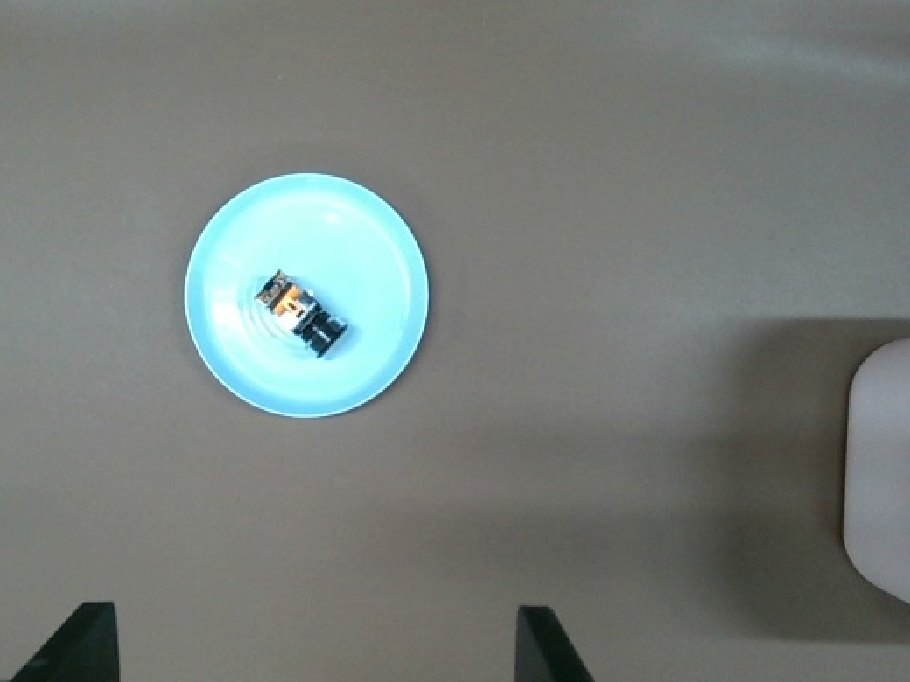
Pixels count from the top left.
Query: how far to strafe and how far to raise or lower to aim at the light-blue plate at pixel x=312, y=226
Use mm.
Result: Left by 27 millimetres / up by 155 millimetres.
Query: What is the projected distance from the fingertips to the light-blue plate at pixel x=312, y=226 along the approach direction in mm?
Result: 381 millimetres.
